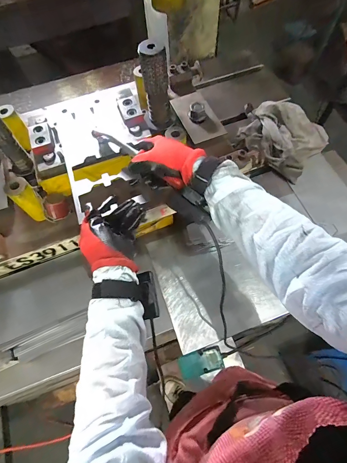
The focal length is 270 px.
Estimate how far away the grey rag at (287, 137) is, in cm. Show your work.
Edges: (252, 109), (310, 157)
True size: about 20.4 cm
Size in pixels = sqrt((310 - 252)^2 + (157 - 109)^2) = 75 px
Distance from the camera = focal length * true size / size in pixels = 270 * 20.4 / 75 = 73.4 cm
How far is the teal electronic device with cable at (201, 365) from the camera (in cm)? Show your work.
Edges: (179, 370), (221, 355)
True size: about 20.2 cm
Size in pixels = sqrt((221 - 179)^2 + (370 - 355)^2) = 45 px
Distance from the camera = focal length * true size / size in pixels = 270 * 20.2 / 45 = 121.2 cm
